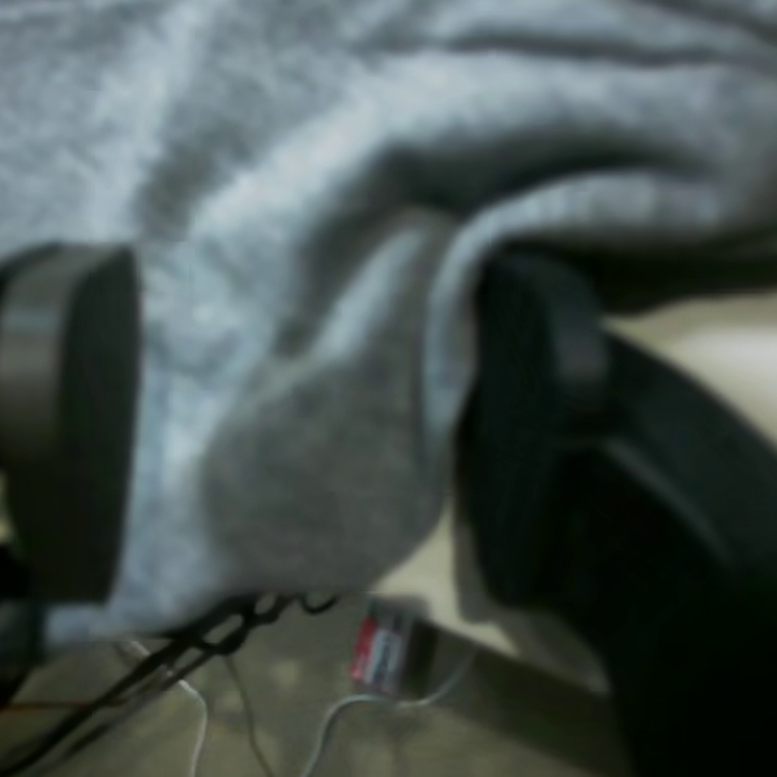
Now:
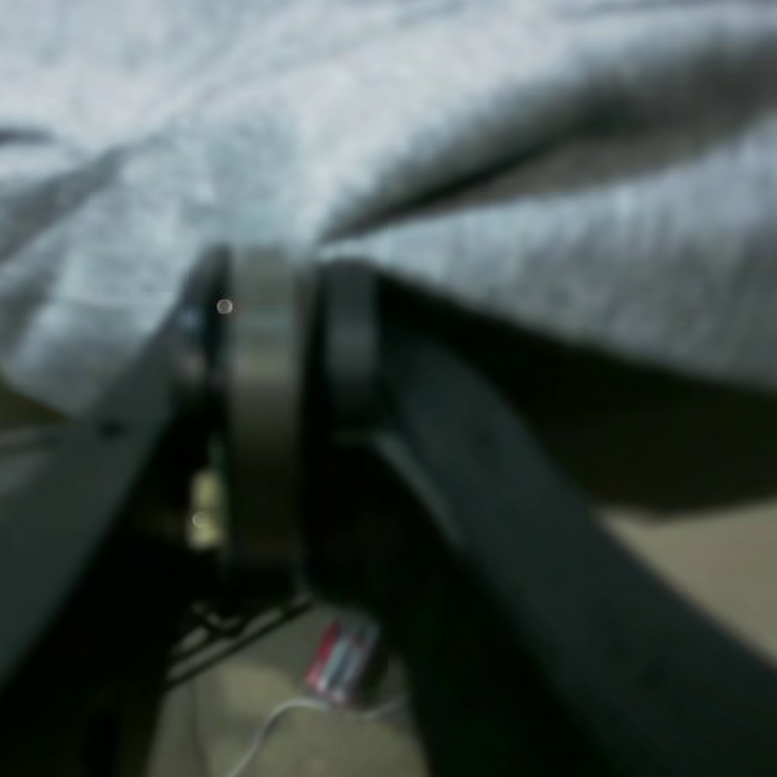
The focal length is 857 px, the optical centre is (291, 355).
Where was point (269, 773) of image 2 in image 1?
[336, 773]
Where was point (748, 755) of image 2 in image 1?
on the gripper
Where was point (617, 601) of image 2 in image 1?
on the gripper
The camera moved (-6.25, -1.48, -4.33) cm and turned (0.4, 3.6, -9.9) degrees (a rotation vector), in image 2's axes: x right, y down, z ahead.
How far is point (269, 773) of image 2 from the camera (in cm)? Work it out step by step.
Match in image 1: (336, 773)
Lens distortion: small
Without the rotation = (336, 773) rotated by (-0.4, -3.6, 9.9) degrees = (209, 778)
Disparity in x = 209 - 269 = -60 px
Pixels from centre = 209 - 291 = -82 px
Depth = (focal length × move right - pixels from centre × move ahead) / disparity = (857 × (-6.25) - (-82) × (-4.33)) / (-60) = (-5356.25 - 355.06) / (-60) = -5711.31 / (-60) = 95.2 cm
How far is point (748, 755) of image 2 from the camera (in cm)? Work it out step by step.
Match in image 1: it moves with the camera, so can't triangulate
Depth ≈ 4.9 cm
